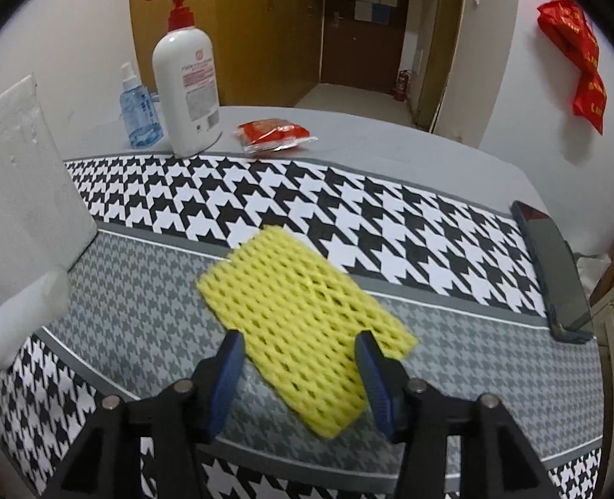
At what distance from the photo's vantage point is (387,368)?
0.086 meters

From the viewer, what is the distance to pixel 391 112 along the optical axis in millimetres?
2464

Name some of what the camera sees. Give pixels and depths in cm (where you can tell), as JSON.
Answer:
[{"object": "small blue spray bottle", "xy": [140, 112], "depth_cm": 25.3}, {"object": "dark phone", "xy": [553, 277]}, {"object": "white pump bottle", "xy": [186, 82], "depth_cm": 19.5}, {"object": "red snack packet", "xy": [273, 135], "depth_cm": 23.7}, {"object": "yellow foam net", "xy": [303, 315]}]

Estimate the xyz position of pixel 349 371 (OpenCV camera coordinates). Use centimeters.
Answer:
(2.1, 5.9, 11.6)

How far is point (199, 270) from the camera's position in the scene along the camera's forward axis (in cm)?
16.0

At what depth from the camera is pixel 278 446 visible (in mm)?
96

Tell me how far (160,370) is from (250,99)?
5.651 feet

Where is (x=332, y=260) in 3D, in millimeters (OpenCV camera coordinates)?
(17, 7, 169)

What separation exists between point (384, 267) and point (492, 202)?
18.0 cm

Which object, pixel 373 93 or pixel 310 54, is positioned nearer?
pixel 310 54

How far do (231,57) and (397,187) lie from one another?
4.549 ft

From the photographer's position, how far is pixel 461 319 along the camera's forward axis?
0.469 ft

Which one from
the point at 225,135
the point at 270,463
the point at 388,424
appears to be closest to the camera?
the point at 388,424

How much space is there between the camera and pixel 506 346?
129 millimetres

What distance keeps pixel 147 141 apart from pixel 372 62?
352.6cm

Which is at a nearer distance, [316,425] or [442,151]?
[316,425]

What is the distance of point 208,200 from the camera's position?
8.10 inches

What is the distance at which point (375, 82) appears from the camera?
2.905 metres
